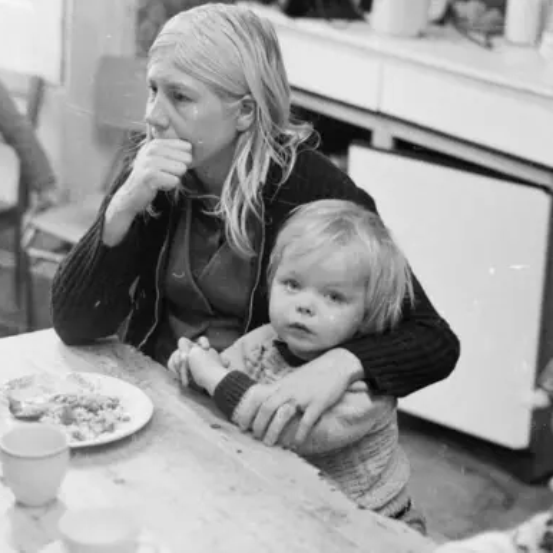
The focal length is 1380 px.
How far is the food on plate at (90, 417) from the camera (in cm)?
163.4
